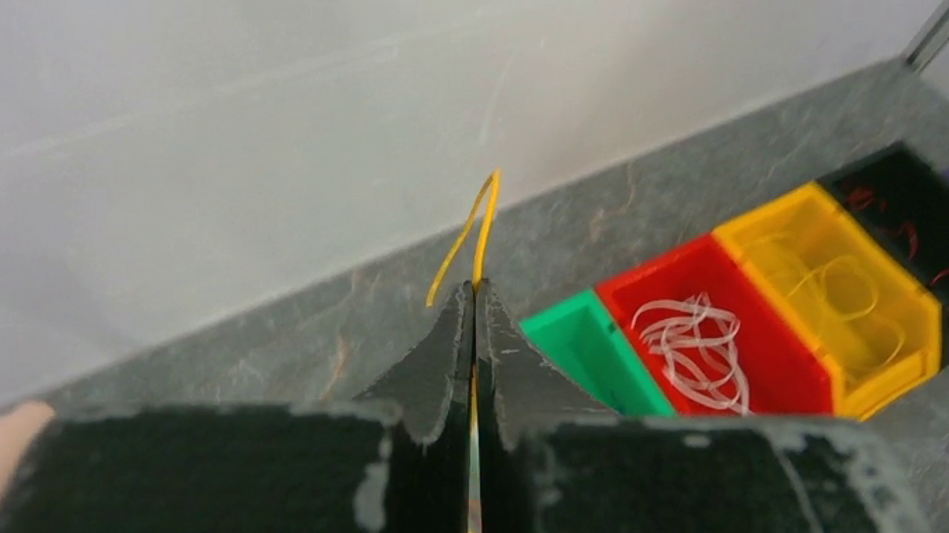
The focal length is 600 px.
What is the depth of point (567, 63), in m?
0.48
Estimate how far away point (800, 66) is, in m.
0.67
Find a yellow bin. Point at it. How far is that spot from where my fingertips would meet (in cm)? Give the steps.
Where the fingertips would meet: pixel (474, 300), depth ≈ 14.9 cm
Yellow bin: pixel (849, 298), depth ≈ 53.2 cm
Ahead = object depth - fingertip depth = 53.2 - 14.9 = 38.3 cm
Right of the fingertips ≈ 32.9 cm
Down from the fingertips ≈ 4.9 cm
Total distance = sqrt(ahead^2 + right^2 + down^2) = sqrt(38.3^2 + 32.9^2 + 4.9^2) = 50.7 cm
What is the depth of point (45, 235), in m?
0.37
